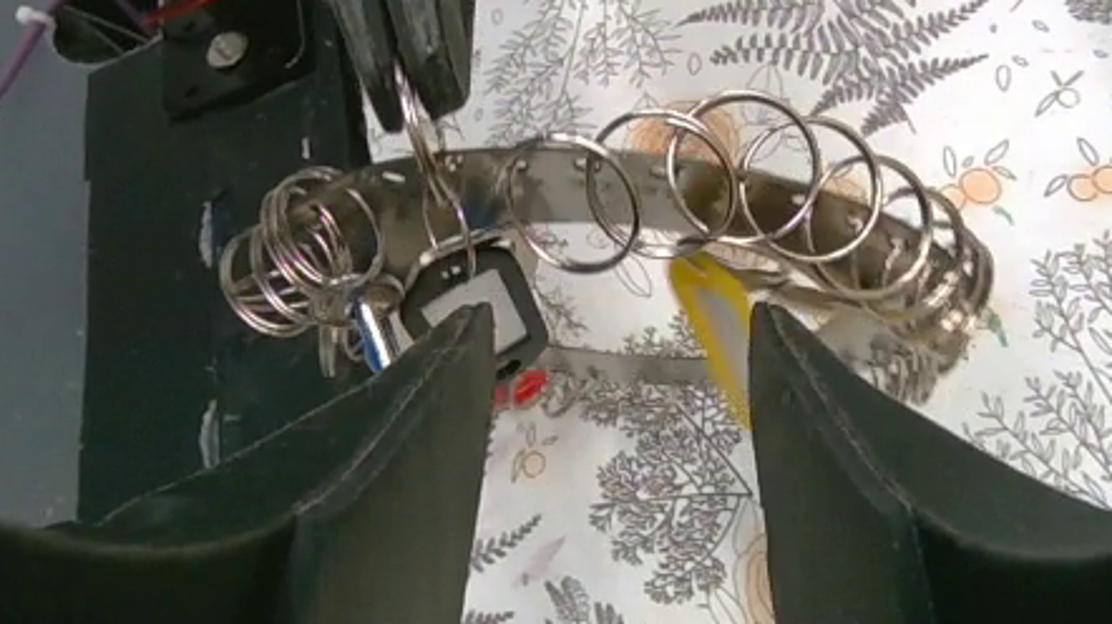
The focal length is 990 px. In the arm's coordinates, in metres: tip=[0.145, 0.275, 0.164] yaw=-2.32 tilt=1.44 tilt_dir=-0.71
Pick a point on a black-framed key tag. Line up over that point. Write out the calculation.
Black-framed key tag: at (501, 275)
Spot straight below the gripper: (773, 546)
Error right in the image ≈ -0.019 m
Error up in the image ≈ 0.010 m
Image right, in the arm's axes = (cos(yaw), sin(yaw)) = (cos(-2.32), sin(-2.32)) = (-0.681, -0.732)
Image up, in the arm's axes = (-sin(yaw), cos(yaw)) = (0.732, -0.681)
Move = error right × image right + error up × image up = -0.019 × (-0.681, -0.732) + 0.010 × (0.732, -0.681) = (0.020, 0.007) m
New position = tip + move = (0.145, 0.275) + (0.020, 0.007) = (0.165, 0.282) m
Length of the move = √(0.020² + 0.007²) = 0.021 m
Lined up to begin with (within 0.02 m)? 0.021 ≥ 0.02, so no
